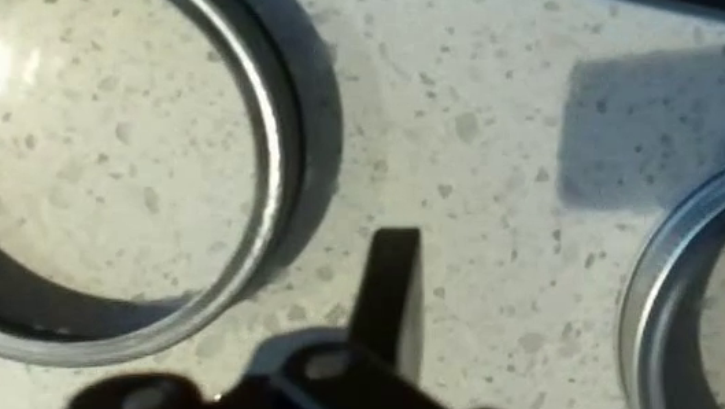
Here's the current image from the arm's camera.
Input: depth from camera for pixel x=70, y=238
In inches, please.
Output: Roughly 8.6 in
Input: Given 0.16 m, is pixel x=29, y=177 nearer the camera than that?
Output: No
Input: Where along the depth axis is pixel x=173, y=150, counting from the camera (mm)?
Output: Roughly 211 mm
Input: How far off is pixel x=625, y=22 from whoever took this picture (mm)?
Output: Roughly 196 mm
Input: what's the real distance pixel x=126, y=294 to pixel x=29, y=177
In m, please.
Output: Roughly 0.031 m
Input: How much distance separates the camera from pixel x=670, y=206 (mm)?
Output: Roughly 206 mm
